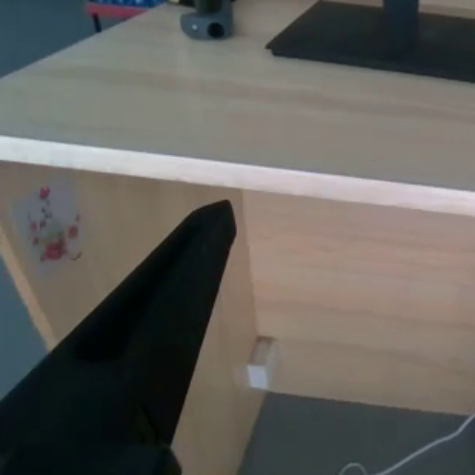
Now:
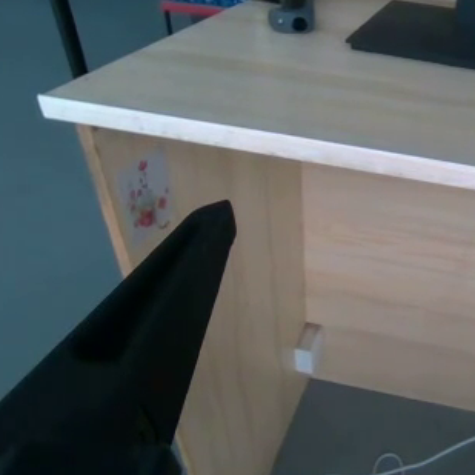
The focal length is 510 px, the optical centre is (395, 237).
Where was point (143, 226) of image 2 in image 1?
[51, 260]
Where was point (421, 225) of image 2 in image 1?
[369, 230]
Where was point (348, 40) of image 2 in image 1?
[268, 46]
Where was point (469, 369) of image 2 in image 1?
[428, 371]
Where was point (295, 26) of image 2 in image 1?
[212, 33]
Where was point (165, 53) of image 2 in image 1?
[61, 67]
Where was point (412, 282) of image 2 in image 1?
[364, 288]
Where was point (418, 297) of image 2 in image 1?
[371, 303]
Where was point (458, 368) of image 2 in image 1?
[417, 370]
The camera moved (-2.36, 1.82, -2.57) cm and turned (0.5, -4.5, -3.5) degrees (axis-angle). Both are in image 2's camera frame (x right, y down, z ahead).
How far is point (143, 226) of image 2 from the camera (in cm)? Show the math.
In image 1: (51, 260)
Lens distortion: small
Without the rotation = (51, 260) rotated by (-0.5, 4.5, 3.5) degrees = (106, 244)
Shift in x = 106 - 143 = -37 px
Pixels from centre = 106 - 395 = -289 px
Depth = (focal length · move right - pixels from centre · move ahead) / shift = (510 · (-2.36) - (-289) · (-2.57)) / (-37) = (-1203.6 - 742.73) / (-37) = -1946.33 / (-37) = 52.6 cm
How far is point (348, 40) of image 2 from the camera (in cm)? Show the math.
In image 1: (268, 46)
Lens distortion: small
Without the rotation = (268, 46) rotated by (-0.5, 4.5, 3.5) degrees = (322, 48)
Shift in x = 322 - 348 = -26 px
Pixels from centre = 322 - 395 = -73 px
Depth = (focal length · move right - pixels from centre · move ahead) / shift = (510 · (-2.36) - (-73) · (-2.57)) / (-26) = (-1203.6 - 187.61) / (-26) = -1391.21 / (-26) = 53.5 cm
